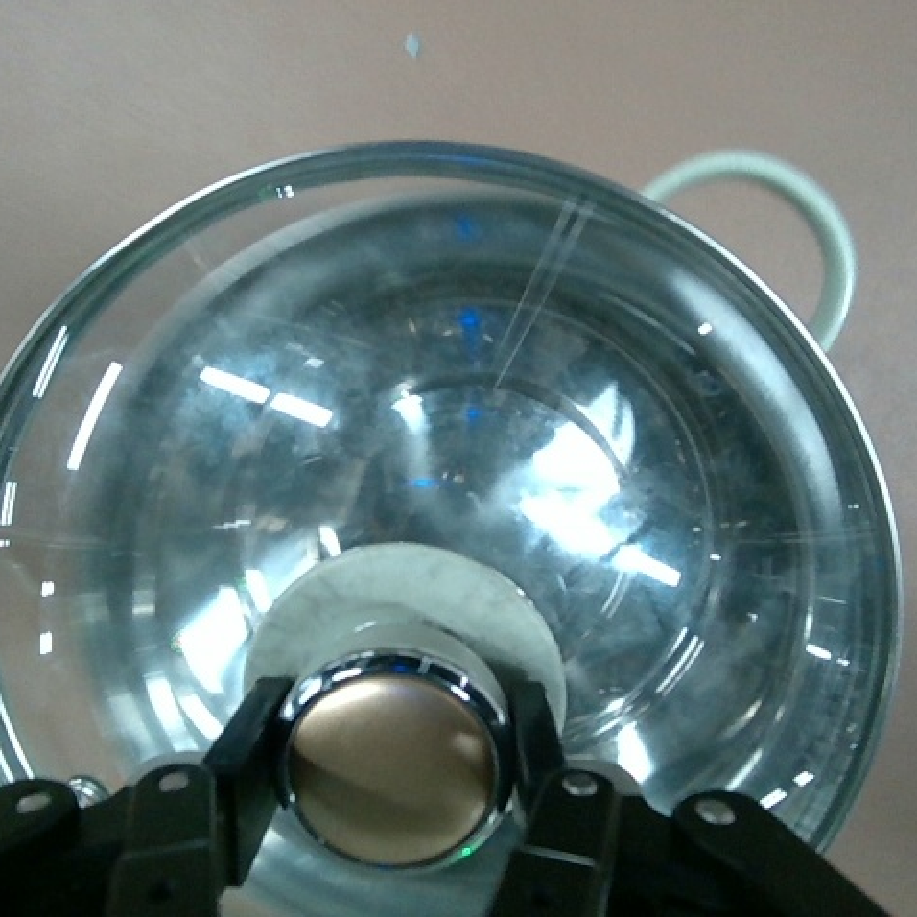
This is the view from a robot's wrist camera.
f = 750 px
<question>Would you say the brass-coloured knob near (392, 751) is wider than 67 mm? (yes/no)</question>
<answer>no</answer>
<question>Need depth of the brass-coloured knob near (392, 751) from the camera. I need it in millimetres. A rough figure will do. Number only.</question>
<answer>133</answer>
